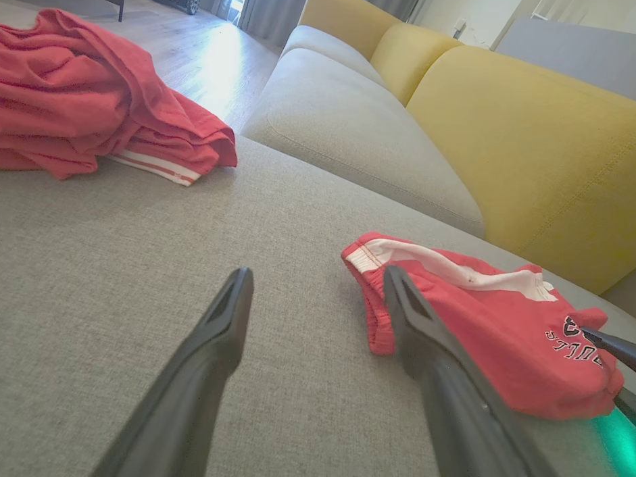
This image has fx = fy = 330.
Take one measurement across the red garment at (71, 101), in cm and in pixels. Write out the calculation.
Real size ~ 10.5 cm
Edges: (68, 175), (75, 16)
Size in pixels = sqrt((75 - 68)**2 + (175 - 16)**2) = 159 px
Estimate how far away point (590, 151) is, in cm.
61.2
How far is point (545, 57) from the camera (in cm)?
126.6
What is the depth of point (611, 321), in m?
0.484
